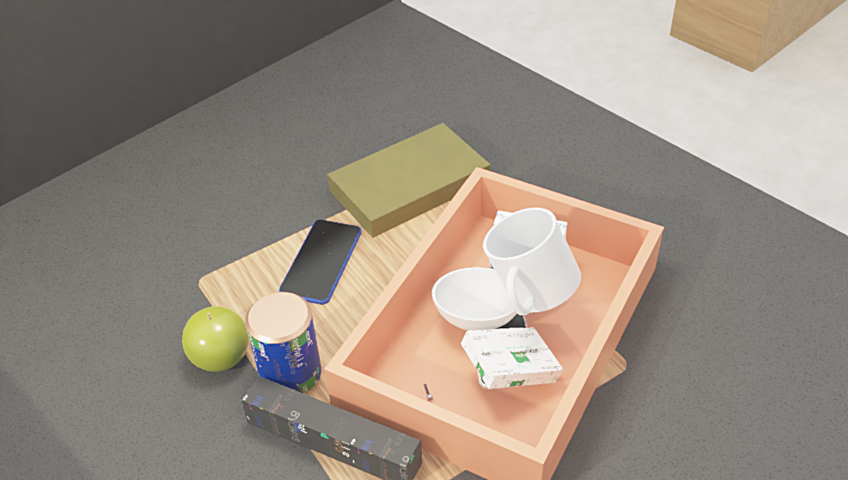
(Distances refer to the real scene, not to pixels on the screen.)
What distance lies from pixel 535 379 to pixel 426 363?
13.8 centimetres

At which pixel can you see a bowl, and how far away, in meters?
(473, 299), 1.167 meters

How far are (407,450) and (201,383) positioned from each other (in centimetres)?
28.3

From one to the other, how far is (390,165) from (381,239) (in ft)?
0.40

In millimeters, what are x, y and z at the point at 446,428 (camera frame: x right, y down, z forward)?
(24, 198, 977)

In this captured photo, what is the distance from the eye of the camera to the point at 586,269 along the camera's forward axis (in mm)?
1214

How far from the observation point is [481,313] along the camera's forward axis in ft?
3.75

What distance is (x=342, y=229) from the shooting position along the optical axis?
1.27m

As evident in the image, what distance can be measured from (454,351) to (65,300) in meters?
0.51

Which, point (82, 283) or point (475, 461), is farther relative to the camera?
point (82, 283)

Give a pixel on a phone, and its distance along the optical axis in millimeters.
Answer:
(321, 261), 1232 millimeters

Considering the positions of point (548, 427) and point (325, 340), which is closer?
point (548, 427)

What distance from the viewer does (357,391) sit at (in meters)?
1.02

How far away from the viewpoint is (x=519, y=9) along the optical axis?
2.84 m

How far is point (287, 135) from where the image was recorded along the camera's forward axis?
1.44 meters

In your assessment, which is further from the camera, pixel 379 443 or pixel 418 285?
pixel 418 285

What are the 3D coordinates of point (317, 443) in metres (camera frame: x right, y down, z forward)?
(-0.117, 0.223, 1.019)

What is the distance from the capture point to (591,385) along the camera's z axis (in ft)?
3.44

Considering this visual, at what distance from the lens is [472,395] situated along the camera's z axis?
1.08 m
